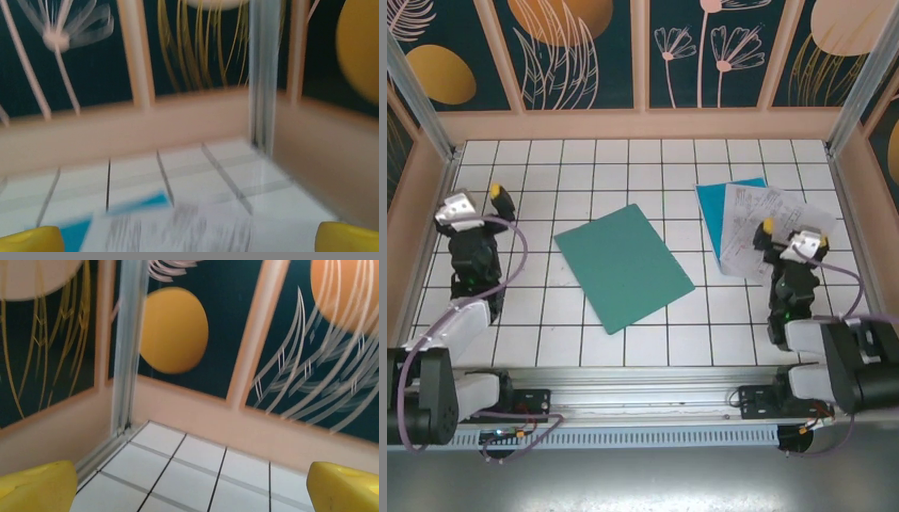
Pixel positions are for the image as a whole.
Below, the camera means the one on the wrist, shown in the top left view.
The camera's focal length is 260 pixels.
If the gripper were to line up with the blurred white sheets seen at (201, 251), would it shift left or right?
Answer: I'm going with right.
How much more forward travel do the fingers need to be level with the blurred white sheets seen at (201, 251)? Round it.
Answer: That'd be 6 inches.
